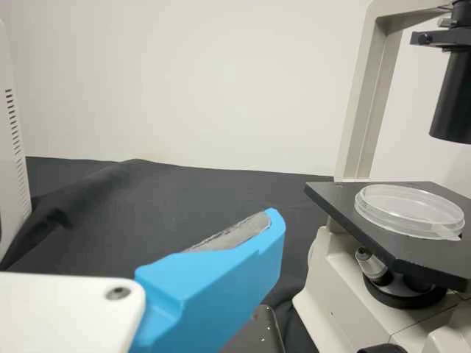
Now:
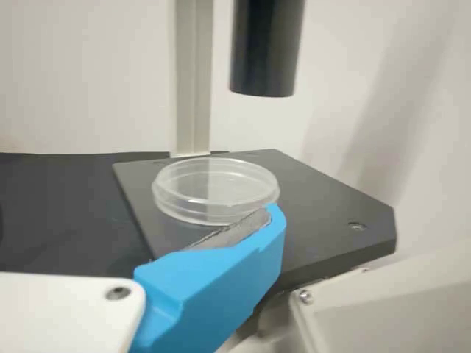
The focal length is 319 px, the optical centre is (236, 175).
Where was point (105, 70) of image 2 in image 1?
[247, 101]
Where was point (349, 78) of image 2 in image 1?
out of view
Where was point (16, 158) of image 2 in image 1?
[170, 168]
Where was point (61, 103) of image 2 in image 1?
[208, 126]
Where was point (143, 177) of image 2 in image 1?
[338, 195]
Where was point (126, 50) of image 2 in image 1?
[266, 85]
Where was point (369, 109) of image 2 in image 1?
out of view
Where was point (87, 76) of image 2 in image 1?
[232, 106]
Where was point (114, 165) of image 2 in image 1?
[310, 184]
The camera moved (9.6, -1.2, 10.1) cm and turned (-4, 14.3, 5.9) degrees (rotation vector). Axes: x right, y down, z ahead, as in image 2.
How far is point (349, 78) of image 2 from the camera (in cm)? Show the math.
Same point in image 1: out of view, so can't triangulate
Depth by eye ~ 49.8 cm
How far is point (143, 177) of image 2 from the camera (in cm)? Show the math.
Same point in image 1: (338, 195)
Lens distortion: small
Corrected for the turn = (338, 195) rotated by (4, -14.3, -5.9) degrees = (255, 166)
Disparity in x = 255 - 143 = 112 px
Pixels from centre = 255 - 236 = 19 px
Depth = (focal length * move right - pixels from centre * move ahead) / disparity = (319 * 9.6 - 19 * 10.1) / 112 = (3062.4 - 191.9) / 112 = 2870.5 / 112 = 25.6 cm
